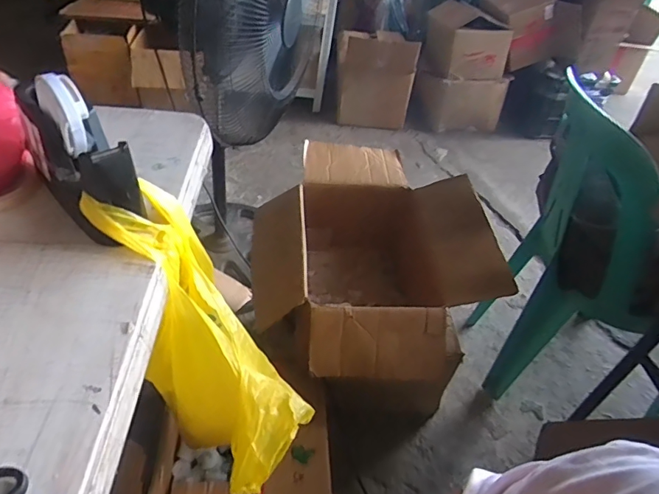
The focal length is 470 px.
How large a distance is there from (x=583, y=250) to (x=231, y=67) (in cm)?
83.0

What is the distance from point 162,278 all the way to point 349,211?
0.677 meters

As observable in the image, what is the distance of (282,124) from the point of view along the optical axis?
227.8cm

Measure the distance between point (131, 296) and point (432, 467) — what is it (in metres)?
0.901

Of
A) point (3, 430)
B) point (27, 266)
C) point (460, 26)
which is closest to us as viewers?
point (3, 430)

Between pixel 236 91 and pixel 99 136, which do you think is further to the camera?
pixel 236 91

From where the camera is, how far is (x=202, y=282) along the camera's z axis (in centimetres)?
54.3

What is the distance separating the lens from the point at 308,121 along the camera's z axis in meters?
2.417

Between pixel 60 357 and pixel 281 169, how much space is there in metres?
1.731

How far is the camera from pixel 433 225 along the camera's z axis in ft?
3.350

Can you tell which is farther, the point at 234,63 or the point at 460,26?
the point at 460,26

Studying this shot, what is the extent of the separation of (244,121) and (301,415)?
800 mm

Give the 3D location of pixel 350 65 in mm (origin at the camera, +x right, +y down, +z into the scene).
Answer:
(96, -831, 2140)

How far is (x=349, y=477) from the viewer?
39.99 inches

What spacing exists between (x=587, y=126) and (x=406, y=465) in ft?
2.681

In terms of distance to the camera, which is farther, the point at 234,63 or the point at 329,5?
the point at 329,5

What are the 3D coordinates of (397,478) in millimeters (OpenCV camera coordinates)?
(159, 539, 1091)

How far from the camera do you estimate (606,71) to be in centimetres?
232.9

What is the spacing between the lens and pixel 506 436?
1167 millimetres

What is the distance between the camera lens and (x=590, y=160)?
816 millimetres

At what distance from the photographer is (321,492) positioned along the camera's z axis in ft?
2.720

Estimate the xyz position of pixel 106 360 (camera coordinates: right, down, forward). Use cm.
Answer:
(-18.5, 9.4, 38.7)

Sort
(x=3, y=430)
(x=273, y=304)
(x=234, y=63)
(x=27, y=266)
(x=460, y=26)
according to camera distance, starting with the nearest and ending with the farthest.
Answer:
(x=3, y=430)
(x=27, y=266)
(x=273, y=304)
(x=234, y=63)
(x=460, y=26)
